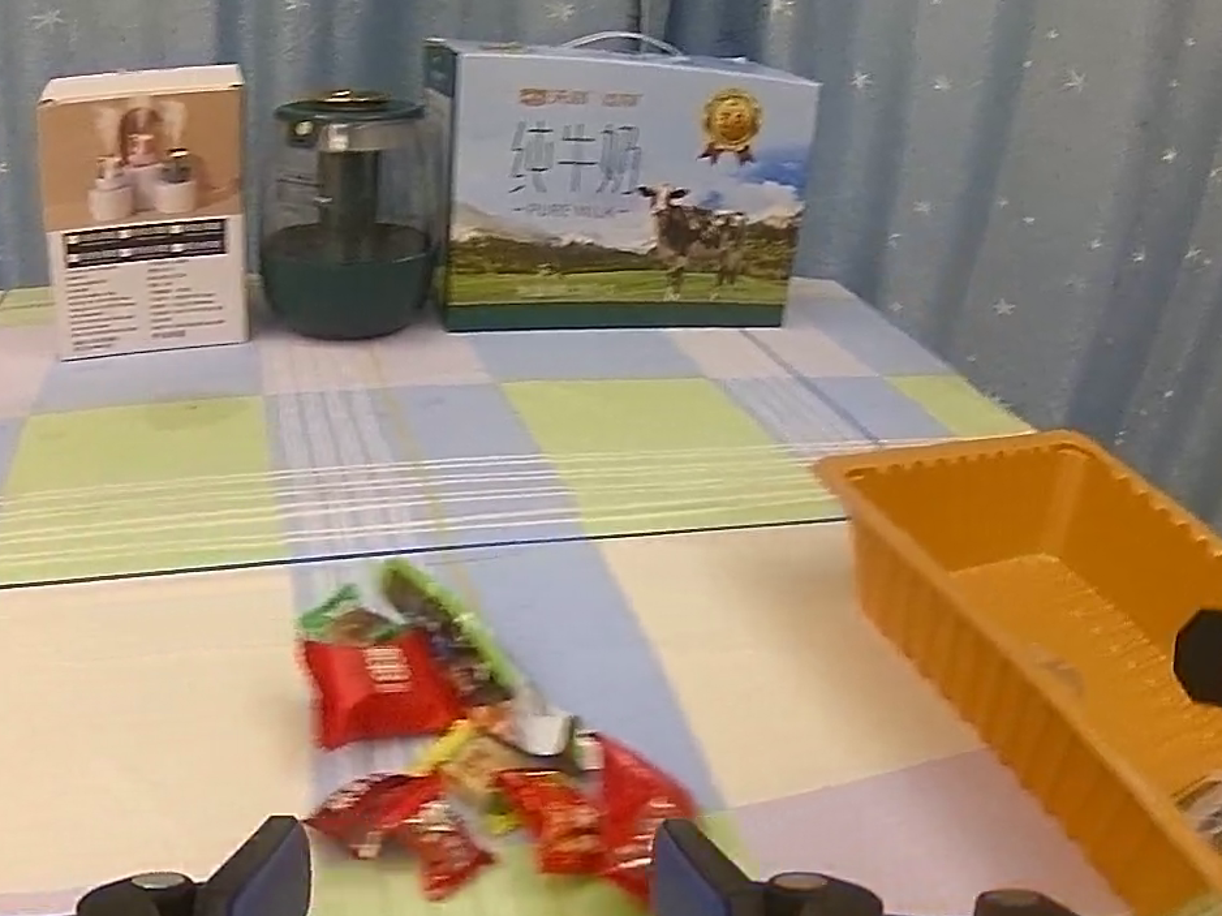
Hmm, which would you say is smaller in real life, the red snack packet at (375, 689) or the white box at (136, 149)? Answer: The red snack packet
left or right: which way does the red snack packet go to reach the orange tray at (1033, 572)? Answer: Right
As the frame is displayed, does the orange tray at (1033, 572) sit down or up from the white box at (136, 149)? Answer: Down
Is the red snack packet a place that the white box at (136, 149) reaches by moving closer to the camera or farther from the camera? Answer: Closer
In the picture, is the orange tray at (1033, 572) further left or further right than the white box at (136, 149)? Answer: Right
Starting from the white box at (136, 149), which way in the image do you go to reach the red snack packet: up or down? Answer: Down
